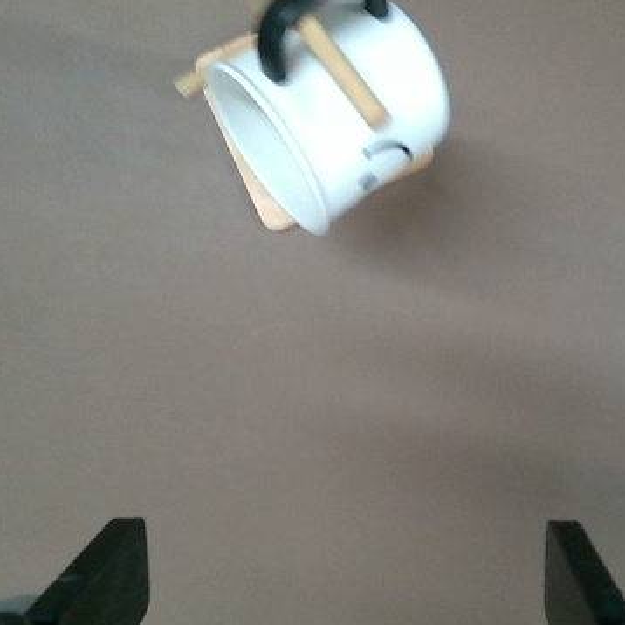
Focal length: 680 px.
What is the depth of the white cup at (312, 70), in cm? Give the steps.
Real span ≈ 9.5 cm
Edge pixels: (268, 11), (392, 177)
Span in the image = √((392 − 268)² + (177 − 11)²) = 207 px
Distance from the camera = focal length × real span / span in the image = 680 × 9.5 / 207 = 31.2 cm
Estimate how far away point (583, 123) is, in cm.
59.6
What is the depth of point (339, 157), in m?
0.30
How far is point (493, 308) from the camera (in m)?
0.60
